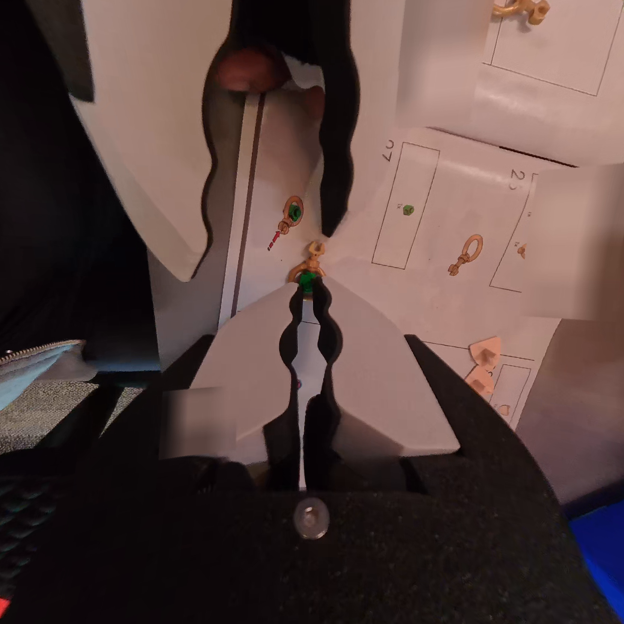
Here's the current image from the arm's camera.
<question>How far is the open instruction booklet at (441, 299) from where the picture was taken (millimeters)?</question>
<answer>157 millimeters</answer>
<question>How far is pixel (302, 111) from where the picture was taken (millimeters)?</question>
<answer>131 millimeters</answer>
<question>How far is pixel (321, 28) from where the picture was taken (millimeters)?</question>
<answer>85 millimeters</answer>
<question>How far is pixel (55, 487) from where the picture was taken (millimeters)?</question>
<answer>210 millimeters</answer>
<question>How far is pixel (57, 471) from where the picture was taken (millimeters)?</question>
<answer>211 millimeters</answer>
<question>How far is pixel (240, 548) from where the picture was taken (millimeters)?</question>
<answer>46 millimeters</answer>
